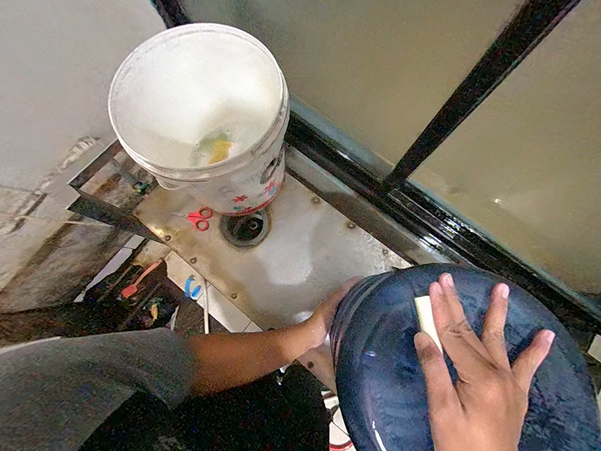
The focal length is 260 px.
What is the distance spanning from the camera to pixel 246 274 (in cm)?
68.2

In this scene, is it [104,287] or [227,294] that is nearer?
[227,294]

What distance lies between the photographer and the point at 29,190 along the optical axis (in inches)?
30.82

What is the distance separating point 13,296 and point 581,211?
1.796 meters

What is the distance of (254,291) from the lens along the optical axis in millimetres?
669

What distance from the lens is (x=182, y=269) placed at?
134.5cm

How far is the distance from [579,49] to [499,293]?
714 mm

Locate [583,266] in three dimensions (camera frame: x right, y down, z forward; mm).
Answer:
(645, 93, 589)

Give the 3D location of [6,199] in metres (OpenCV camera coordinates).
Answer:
(-0.840, -0.074, 0.738)

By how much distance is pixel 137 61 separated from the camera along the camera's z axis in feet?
1.543

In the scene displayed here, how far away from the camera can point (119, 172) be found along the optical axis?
1.012m

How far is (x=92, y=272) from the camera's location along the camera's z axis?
1.182m

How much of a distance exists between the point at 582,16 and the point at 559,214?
43.9 centimetres

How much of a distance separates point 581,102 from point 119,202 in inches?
59.81

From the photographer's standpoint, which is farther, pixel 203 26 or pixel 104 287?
pixel 104 287

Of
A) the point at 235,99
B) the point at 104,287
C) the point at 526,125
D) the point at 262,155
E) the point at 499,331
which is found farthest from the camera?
the point at 104,287

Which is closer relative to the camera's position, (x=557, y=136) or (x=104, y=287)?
(x=557, y=136)

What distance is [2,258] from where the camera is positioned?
0.865m

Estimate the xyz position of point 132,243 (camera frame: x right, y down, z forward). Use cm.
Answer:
(-86.8, 9.1, 133.2)

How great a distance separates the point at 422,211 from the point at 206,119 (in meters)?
0.616

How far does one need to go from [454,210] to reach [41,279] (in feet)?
4.740

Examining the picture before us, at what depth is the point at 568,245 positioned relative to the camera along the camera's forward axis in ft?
2.042

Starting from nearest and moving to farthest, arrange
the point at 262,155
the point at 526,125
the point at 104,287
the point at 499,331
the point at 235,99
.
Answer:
the point at 499,331 → the point at 262,155 → the point at 235,99 → the point at 526,125 → the point at 104,287
